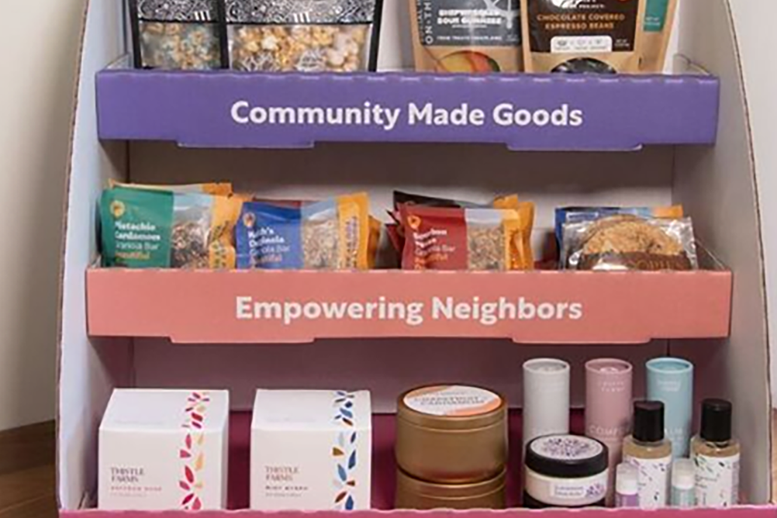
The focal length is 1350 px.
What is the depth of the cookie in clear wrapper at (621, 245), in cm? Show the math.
Edge pixels: (563, 241), (695, 242)
Actual span ≈ 11.5 cm
Span in the image = sqrt((695 - 563)^2 + (242 - 241)^2) = 132 px
Distance from the camera = focal length * actual span / span in the image = 1350 * 11.5 / 132 = 117.6 cm
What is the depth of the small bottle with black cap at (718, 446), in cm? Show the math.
Edge pixels: (715, 397), (715, 507)
Actual span ≈ 8.7 cm
Span in the image = 507 - 397 = 110 px
Distance from the camera = focal length * actual span / span in the image = 1350 * 8.7 / 110 = 106.8 cm
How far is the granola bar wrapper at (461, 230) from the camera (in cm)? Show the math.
Edge pixels: (388, 226), (532, 232)
Actual span ≈ 13.0 cm
Span in the image = sqrt((532 - 388)^2 + (232 - 226)^2) = 144 px
Distance from the camera = focal length * actual span / span in the image = 1350 * 13.0 / 144 = 121.9 cm
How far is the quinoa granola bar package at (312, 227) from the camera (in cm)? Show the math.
Edge pixels: (234, 232), (372, 232)
Actual span ≈ 11.9 cm
Span in the image = 372 - 234 = 138 px
Distance from the camera = focal length * actual span / span in the image = 1350 * 11.9 / 138 = 116.4 cm
